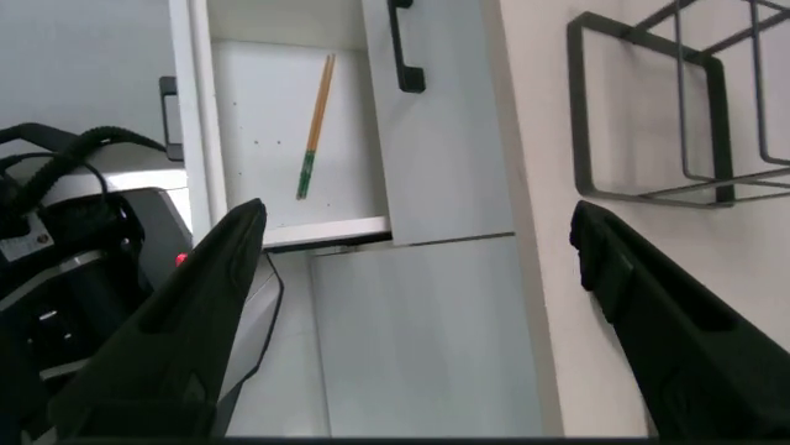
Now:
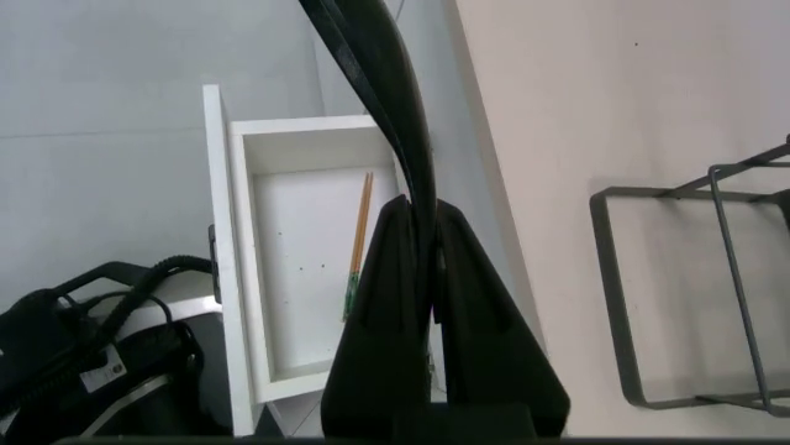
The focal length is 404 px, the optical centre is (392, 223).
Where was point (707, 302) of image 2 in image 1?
[644, 131]
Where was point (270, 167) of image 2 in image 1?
[230, 31]
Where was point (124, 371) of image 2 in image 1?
[50, 242]
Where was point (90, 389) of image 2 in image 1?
[10, 258]
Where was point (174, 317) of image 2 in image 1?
[110, 187]
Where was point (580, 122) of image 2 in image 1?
out of view
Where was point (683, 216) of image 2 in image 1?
[635, 58]
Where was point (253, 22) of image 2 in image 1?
out of view
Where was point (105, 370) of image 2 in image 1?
[28, 239]
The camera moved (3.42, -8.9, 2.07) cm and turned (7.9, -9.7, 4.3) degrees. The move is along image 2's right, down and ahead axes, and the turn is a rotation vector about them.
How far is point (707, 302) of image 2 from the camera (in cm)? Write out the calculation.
Same point in image 1: (644, 131)
Lens distortion: small
Without the rotation = (644, 131) rotated by (-7.9, 9.7, -4.3) degrees = (736, 157)
Parallax in y = 157 − 302 = -145 px
Pixels from centre = 157 − 223 = -66 px
Depth = (focal length × move down − pixels from centre × move ahead) ÷ parallax = (404 × (-8.9) − (-66) × 2.07) ÷ (-145) = (-3595.6 − (-136.62)) ÷ (-145) = -3458.98 ÷ (-145) = 23.9 cm
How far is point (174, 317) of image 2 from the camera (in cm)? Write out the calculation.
Same point in image 1: (110, 187)
Lens distortion: small
Without the rotation = (110, 187) rotated by (-7.9, 9.7, -4.3) degrees = (202, 261)
Parallax in y = 261 − 317 = -56 px
Pixels from centre = 261 − 223 = 38 px
Depth = (focal length × move down − pixels from centre × move ahead) ÷ parallax = (404 × (-8.9) − 38 × 2.07) ÷ (-56) = (-3595.6 − 78.66) ÷ (-56) = -3674.26 ÷ (-56) = 65.6 cm
